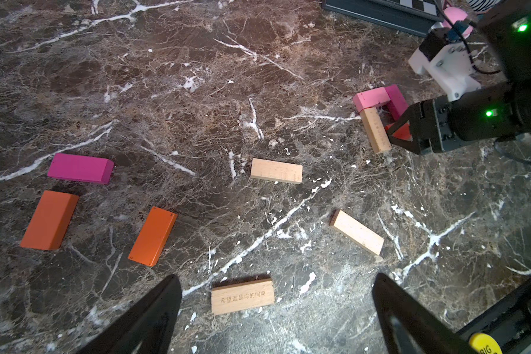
You point straight at the magenta block located at (398, 105) after moving 22.5 cm right and 2.7 cm up.
To grasp the pink block located at (72, 167), the jaws have to slide left.
For the fingertips to be even with the magenta block located at (398, 105), the arm must advance 30.7 cm.
Along the tool axis, the pink block located at (72, 167) sits beyond the tool tip by 15.8 cm.
